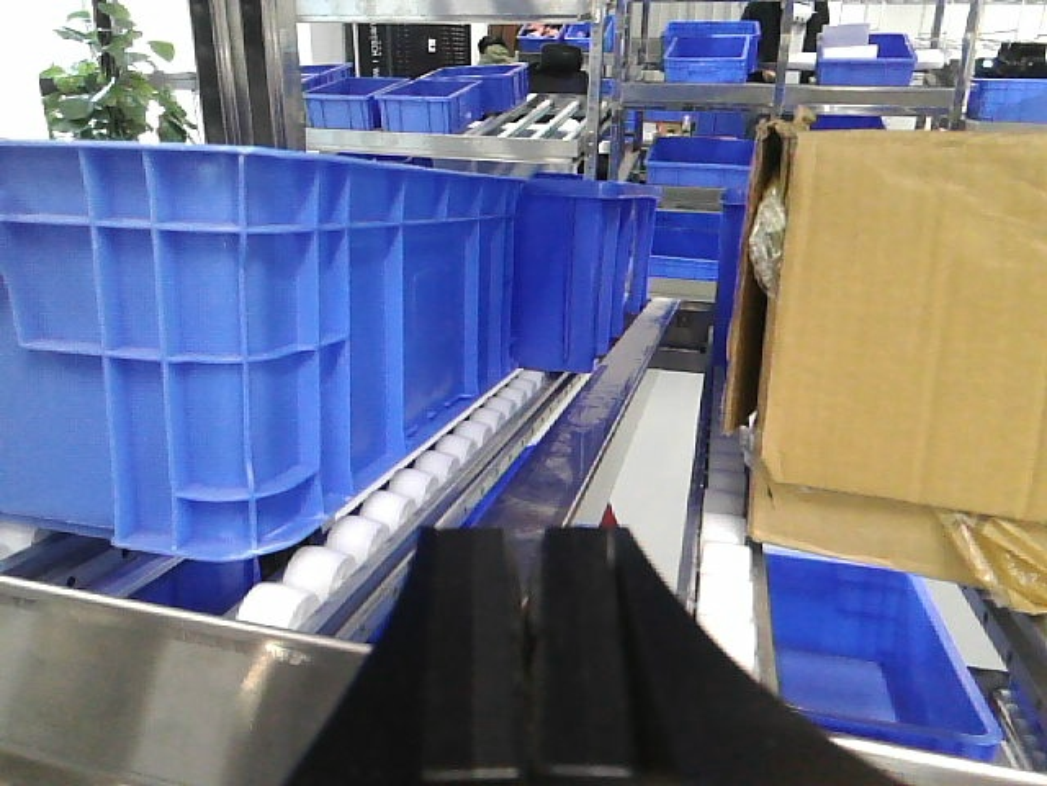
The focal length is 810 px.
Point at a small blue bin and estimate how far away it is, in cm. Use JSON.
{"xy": [866, 647], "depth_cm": 127.6}
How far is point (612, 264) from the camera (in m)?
0.82
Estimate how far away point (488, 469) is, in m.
0.61
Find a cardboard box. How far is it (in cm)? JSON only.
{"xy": [900, 310], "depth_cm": 38.7}
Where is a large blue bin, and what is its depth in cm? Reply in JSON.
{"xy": [246, 328], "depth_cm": 35.1}
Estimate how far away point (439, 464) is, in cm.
54.3
